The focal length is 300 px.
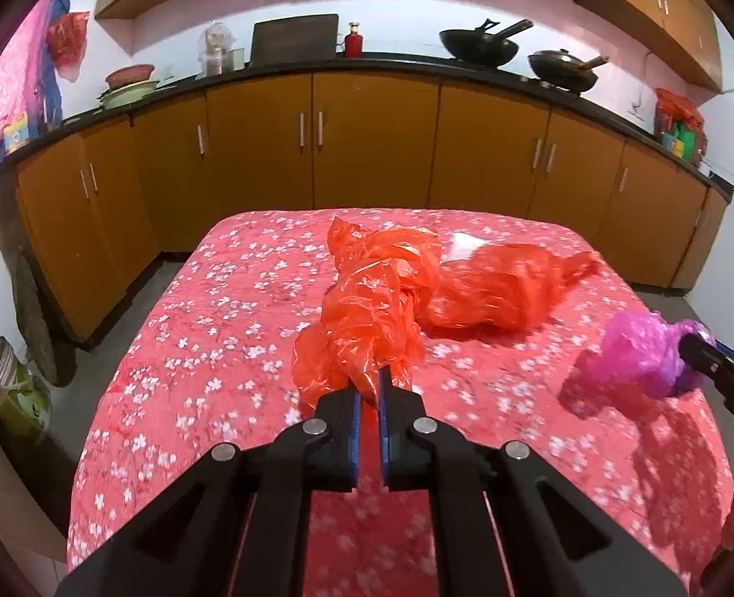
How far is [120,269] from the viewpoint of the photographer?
2.840 ft

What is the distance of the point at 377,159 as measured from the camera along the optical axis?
85.4 cm

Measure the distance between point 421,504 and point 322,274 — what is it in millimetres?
208

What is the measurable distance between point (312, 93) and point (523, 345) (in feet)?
2.884

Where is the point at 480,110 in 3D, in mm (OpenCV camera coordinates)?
(344, -573, 721)

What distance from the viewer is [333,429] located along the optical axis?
0.245 feet

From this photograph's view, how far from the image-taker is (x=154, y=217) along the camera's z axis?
3.284ft

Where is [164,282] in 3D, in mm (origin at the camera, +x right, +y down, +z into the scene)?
(-890, -66, 1077)

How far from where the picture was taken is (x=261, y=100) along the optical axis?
2.402 feet

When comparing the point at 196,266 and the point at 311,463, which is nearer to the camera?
the point at 311,463

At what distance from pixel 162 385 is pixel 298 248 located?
193 millimetres

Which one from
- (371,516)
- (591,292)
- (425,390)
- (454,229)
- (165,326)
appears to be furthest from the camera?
(454,229)

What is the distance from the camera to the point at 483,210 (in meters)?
0.940

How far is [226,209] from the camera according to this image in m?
0.984

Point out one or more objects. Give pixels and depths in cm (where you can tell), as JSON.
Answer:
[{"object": "container", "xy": [7, 380]}, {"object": "red flowered table", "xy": [218, 318], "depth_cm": 22.3}, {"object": "crumpled red plastic bag", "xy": [372, 308], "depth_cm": 11.5}]

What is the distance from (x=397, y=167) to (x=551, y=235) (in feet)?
2.048

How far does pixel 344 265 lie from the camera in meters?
0.151

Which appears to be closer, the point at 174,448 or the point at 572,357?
the point at 174,448
